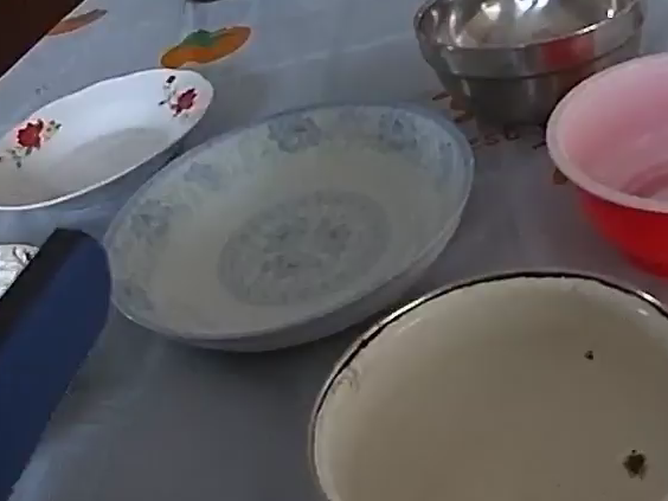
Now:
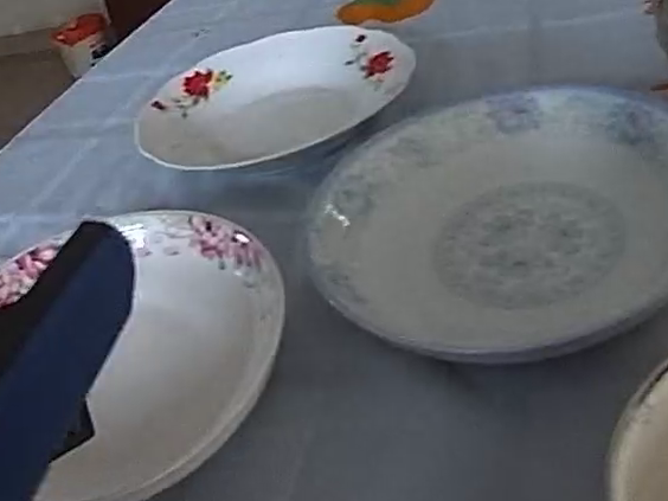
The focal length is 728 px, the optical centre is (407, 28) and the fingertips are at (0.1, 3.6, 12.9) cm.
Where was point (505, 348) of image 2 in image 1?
[262, 334]
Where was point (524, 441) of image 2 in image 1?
[290, 419]
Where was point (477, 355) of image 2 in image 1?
[244, 344]
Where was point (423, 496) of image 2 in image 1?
[206, 471]
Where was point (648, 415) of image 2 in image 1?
[353, 380]
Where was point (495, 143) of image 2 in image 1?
[277, 162]
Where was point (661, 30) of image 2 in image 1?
[424, 44]
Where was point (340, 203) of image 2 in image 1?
[138, 226]
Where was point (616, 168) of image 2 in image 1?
[383, 173]
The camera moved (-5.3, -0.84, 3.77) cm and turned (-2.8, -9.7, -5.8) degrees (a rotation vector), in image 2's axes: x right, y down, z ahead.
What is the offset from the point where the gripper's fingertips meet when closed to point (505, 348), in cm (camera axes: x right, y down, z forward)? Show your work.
In image 1: (262, 334)
Lens distortion: too large to triangulate
Depth ~ 20.9 cm
Right of the camera ~ 3.0 cm
Down from the camera ~ 9.9 cm
Offset = (right, down, depth) - fingertips = (3.0, 9.9, 20.9) - (0.1, 3.6, 12.9) = (2.9, 6.3, 8.0) cm
Would closing now pinch that exact spot? no
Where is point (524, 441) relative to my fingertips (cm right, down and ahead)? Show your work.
In image 1: (290, 419)
Lens distortion: too large to triangulate
Depth ~ 20.7 cm
Right of the camera ~ 3.8 cm
Down from the camera ~ 13.4 cm
Offset = (right, down, depth) - fingertips = (3.8, 13.4, 20.7) - (0.1, 3.6, 12.9) = (3.7, 9.8, 7.8) cm
Would closing now pinch that exact spot? no
